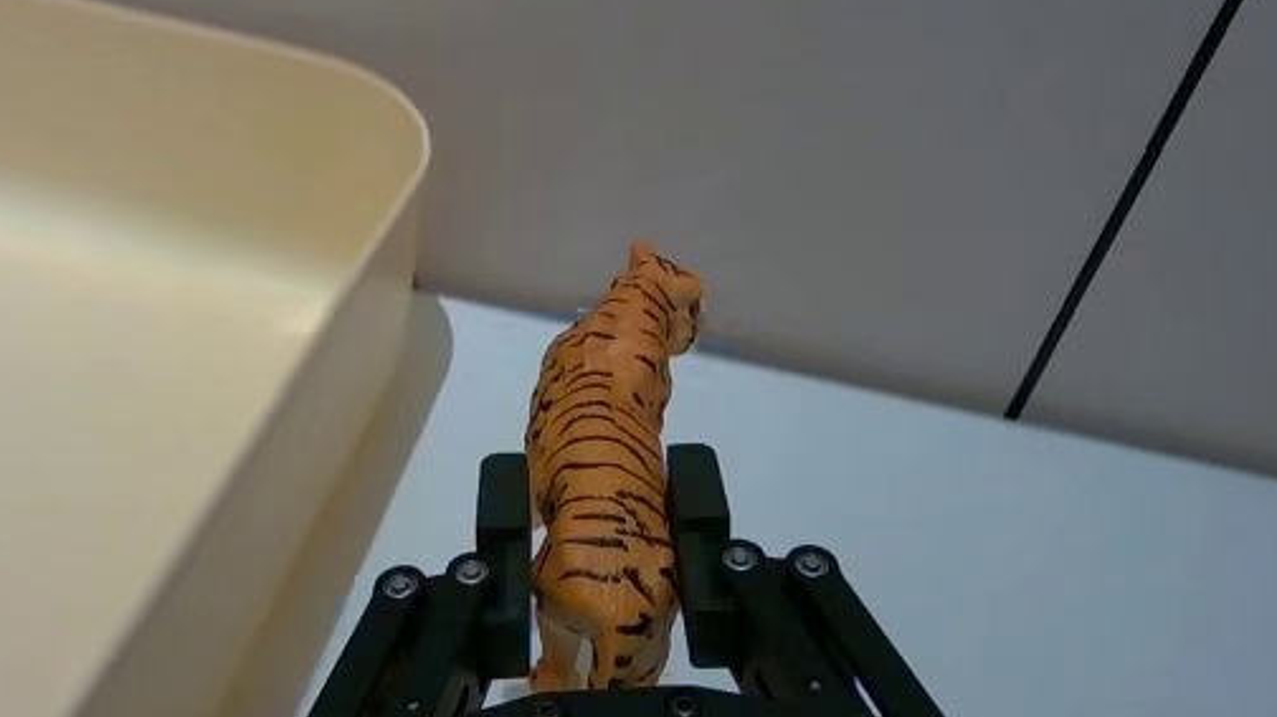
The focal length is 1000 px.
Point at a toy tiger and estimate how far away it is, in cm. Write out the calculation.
Location: (604, 573)
Edge pixels: (528, 462), (662, 472)
Apparent span = √((662 − 528)² + (472 − 462)²) = 134 px
True span ≈ 2.2 cm
Depth = focal length × true span ÷ apparent span = 1000 × 2.2 ÷ 134 = 16.4 cm
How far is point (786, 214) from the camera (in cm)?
31.6
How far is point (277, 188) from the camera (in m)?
0.313
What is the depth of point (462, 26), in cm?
29.7
